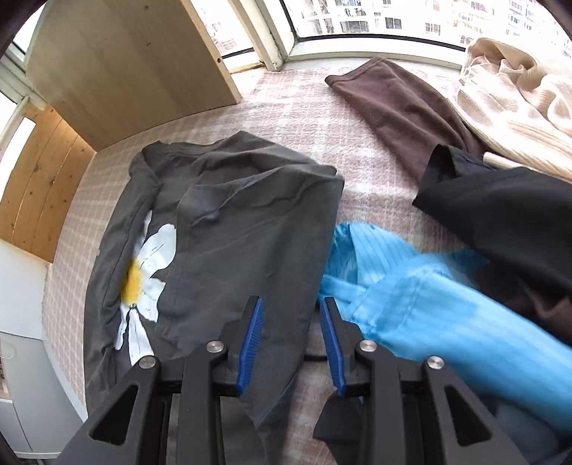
closest between the spot at pixel x=174, y=189 and the spot at pixel x=365, y=379: spot at pixel x=365, y=379
closest between the spot at pixel x=330, y=172 and the spot at pixel x=226, y=195: spot at pixel x=330, y=172
more distant of the spot at pixel x=432, y=94 / the spot at pixel x=139, y=246: spot at pixel x=139, y=246
the spot at pixel x=291, y=123 depth from viewpoint (cm): 24.5
true distance the spot at pixel x=432, y=94 to the spot at pixel x=139, y=246 (cm): 38.5
3D distance between the spot at pixel x=291, y=123 and the spot at pixel x=365, y=379 (cm): 25.3
